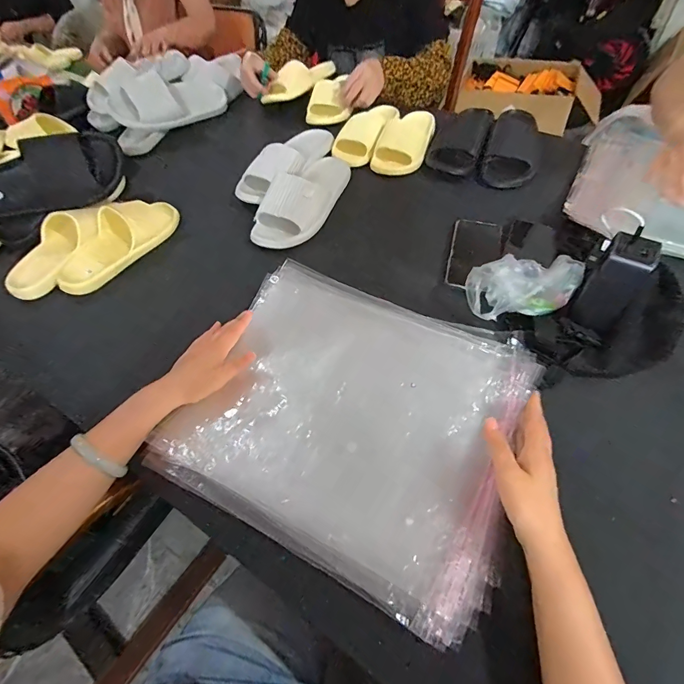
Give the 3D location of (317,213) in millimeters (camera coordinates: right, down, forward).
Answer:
(-44, -230, 665)

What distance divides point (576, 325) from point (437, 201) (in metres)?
0.40

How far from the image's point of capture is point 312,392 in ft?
1.55

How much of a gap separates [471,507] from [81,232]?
74.5cm

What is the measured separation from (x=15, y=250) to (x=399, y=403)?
2.461 ft

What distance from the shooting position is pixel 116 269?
644mm

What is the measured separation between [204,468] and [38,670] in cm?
111.1

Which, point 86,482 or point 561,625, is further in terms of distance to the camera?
point 86,482

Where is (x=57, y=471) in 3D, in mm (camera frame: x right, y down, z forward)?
(-294, 134, 391)

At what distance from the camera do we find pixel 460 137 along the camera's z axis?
766 millimetres

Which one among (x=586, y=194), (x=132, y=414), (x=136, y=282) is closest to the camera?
(x=132, y=414)

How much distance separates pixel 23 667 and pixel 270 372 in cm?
117.7

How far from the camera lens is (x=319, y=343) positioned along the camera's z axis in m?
0.51

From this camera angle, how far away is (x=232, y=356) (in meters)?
0.50

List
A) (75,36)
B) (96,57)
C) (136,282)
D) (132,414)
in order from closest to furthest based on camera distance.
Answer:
1. (132,414)
2. (136,282)
3. (96,57)
4. (75,36)

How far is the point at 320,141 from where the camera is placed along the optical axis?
829 millimetres

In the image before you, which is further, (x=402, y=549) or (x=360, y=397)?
(x=360, y=397)

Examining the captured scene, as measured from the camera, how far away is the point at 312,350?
0.51m

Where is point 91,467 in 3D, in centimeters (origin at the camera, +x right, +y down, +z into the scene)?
(-26.4, 13.2, 39.8)

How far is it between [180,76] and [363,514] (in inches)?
47.58

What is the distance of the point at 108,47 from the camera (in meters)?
1.54

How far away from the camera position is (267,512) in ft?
1.30

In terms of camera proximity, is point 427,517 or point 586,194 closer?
point 427,517
